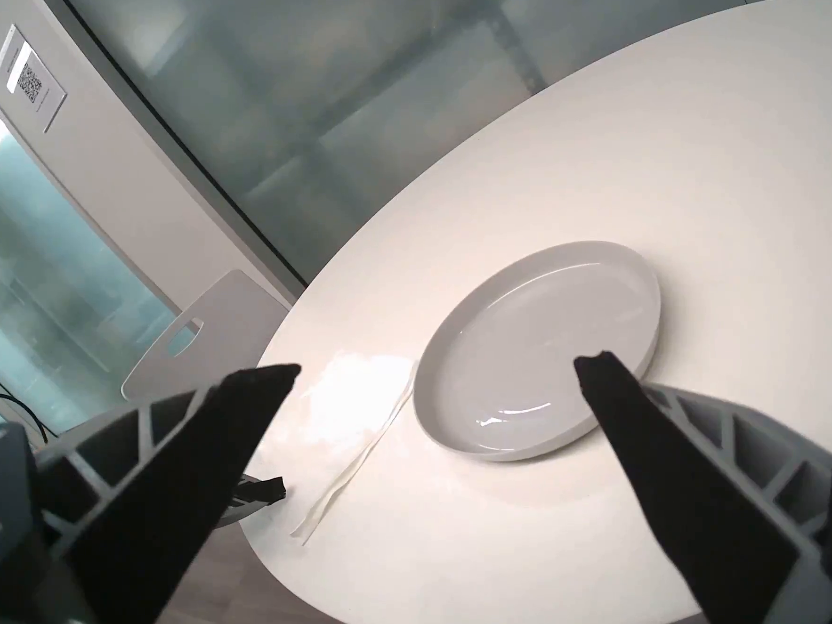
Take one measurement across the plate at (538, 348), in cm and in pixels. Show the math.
Real size ≈ 18.0 cm
Opposite edges: (451, 450), (631, 250)
Apparent size = √((631 − 451)² + (450 − 250)²) = 269 px
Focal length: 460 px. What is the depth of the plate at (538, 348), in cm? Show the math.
Distance from the camera = focal length × real size / apparent size = 460 × 18.0 / 269 = 30.8 cm
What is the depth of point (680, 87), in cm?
51.4
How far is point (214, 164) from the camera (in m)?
1.293
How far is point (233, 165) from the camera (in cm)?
128.5
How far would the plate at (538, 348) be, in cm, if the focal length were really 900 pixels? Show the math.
Distance from the camera = focal length × real size / apparent size = 900 × 18.0 / 269 = 60.2 cm
